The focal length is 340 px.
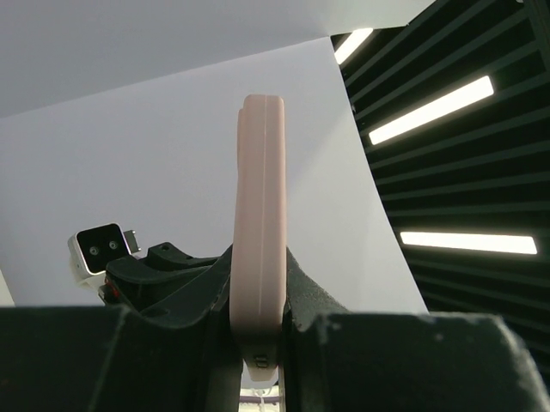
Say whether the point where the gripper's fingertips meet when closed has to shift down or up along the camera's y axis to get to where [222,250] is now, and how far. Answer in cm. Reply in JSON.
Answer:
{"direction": "down", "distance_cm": 8.4}

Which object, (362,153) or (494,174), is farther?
(494,174)

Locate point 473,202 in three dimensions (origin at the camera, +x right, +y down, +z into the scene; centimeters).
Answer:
(126.8, -4.3, 212.6)

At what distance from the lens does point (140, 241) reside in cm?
78.8

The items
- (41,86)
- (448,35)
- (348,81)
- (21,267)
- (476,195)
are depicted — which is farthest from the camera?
(348,81)

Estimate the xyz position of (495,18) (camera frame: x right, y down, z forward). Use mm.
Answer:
(1076, -928, 1617)

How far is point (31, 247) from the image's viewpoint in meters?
0.728

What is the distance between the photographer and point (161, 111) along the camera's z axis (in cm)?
82.3

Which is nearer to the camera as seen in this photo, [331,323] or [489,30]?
[331,323]

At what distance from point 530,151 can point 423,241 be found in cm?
117.5

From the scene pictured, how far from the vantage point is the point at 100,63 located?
65.7 centimetres

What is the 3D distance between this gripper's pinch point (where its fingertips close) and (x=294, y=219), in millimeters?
767

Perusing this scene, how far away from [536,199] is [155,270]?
204.5cm

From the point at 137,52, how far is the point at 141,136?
19.9 centimetres

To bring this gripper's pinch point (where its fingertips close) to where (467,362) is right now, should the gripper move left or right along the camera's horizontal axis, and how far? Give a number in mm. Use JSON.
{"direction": "right", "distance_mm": 23}

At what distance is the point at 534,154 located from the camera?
5.402 ft

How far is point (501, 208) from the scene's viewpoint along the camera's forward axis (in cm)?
190.5

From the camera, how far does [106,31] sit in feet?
1.856

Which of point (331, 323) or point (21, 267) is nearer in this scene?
point (331, 323)

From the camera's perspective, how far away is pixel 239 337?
83 millimetres

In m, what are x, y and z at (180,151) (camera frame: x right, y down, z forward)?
(-0.227, -0.144, 0.831)

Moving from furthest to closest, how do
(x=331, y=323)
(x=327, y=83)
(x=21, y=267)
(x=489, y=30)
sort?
(x=489, y=30), (x=327, y=83), (x=21, y=267), (x=331, y=323)

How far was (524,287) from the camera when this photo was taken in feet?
6.569

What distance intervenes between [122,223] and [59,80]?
1.053ft

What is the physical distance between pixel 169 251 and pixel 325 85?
80.1 centimetres

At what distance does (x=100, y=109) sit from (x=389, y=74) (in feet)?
7.177

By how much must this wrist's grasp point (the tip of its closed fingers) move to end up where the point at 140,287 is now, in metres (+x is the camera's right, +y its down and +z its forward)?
(-0.097, 0.043, 0.109)
